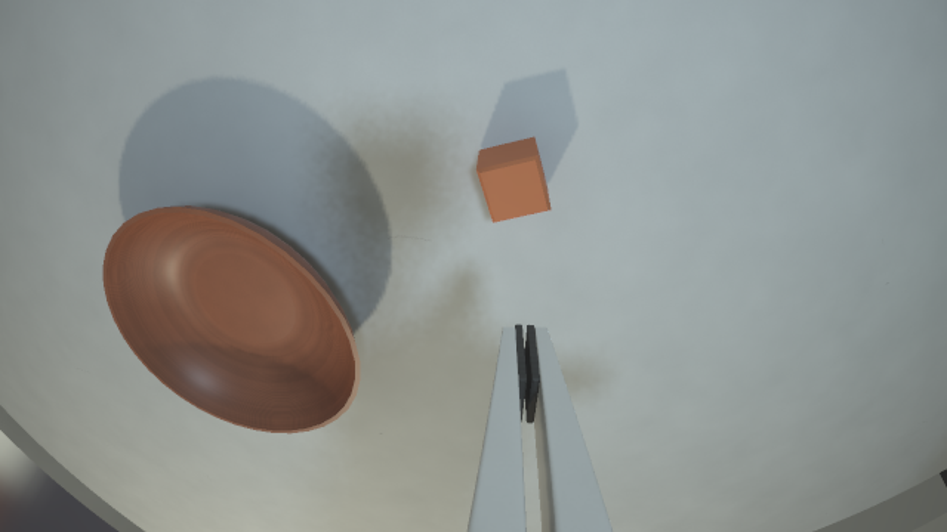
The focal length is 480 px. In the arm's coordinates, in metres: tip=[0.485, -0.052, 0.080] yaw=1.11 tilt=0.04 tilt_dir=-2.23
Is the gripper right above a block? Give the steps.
Block: pixel (512, 179)
Spot straight below the gripper: (517, 174)
Error right in the image ≈ -0.002 m
Error up in the image ≈ -0.002 m
Image right, in the arm's axes = (cos(yaw), sin(yaw)) = (cos(1.11), sin(1.11)) = (0.445, 0.896)
Image up, in the arm's axes = (-sin(yaw), cos(yaw)) = (-0.896, 0.445)
Move = error right × image right + error up × image up = -0.002 × (0.445, 0.896) + (-0.002) × (-0.896, 0.445) = (0.001, -0.003) m
Goal = tip + move = (0.485, -0.052) + (0.001, -0.003) = (0.486, -0.055) m
Length of the move = √(0.001² + (-0.003)²) = 0.003 m
Lined up (within 0.02 m)? 0.003 < 0.02, so yes
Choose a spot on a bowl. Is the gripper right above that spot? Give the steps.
Bowl: pixel (231, 319)
Spot straight below the gripper: (517, 174)
Error right in the image ≈ -0.182 m
Error up in the image ≈ -0.113 m
Image right, in the arm's axes = (cos(yaw), sin(yaw)) = (cos(1.11), sin(1.11)) = (0.445, 0.896)
Image up, in the arm's axes = (-sin(yaw), cos(yaw)) = (-0.896, 0.445)
Move = error right × image right + error up × image up = -0.182 × (0.445, 0.896) + (-0.113) × (-0.896, 0.445) = (0.020, -0.213) m
Goal = tip + move = (0.485, -0.052) + (0.020, -0.213) = (0.505, -0.265) m
Length of the move = √(0.020² + (-0.213)²) = 0.214 m
Lined up (within 0.02 m)? 0.214 ≥ 0.02, so no
